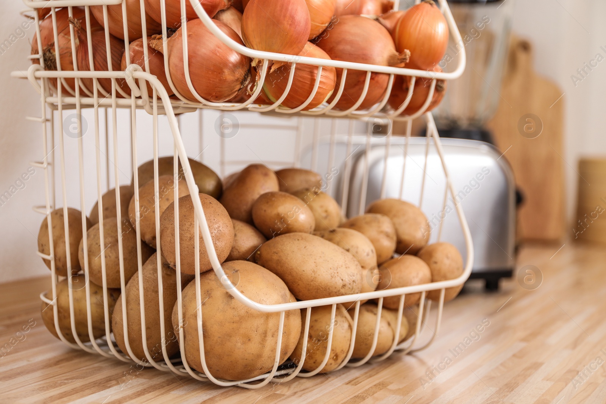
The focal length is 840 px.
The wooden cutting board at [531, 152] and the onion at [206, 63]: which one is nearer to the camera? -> onion
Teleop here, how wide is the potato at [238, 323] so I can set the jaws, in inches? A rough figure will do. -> 3
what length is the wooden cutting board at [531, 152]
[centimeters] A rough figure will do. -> 35
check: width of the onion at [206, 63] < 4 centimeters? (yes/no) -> no
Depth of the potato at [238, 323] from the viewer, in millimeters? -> 614
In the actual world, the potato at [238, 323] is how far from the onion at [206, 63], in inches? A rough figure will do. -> 7
